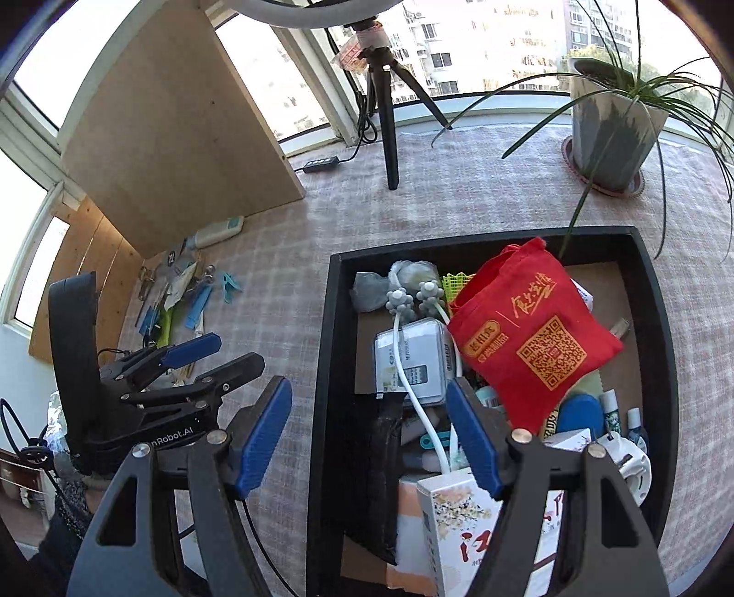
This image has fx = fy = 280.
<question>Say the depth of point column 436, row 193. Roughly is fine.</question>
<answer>Its depth is about 312 mm.</answer>
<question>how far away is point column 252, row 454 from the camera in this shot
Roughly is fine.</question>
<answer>69 mm from the camera.</answer>
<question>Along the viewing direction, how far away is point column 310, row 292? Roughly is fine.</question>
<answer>Roughly 323 mm.</answer>
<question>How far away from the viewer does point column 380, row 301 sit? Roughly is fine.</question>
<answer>I'd estimate 261 mm.</answer>
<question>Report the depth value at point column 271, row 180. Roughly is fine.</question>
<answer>It's roughly 368 mm from the lens.</answer>
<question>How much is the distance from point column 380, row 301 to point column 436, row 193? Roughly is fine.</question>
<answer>Around 157 mm.</answer>
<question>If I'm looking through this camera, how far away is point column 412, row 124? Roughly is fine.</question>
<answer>Close to 383 mm.</answer>
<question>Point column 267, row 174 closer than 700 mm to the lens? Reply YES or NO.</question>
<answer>YES.</answer>
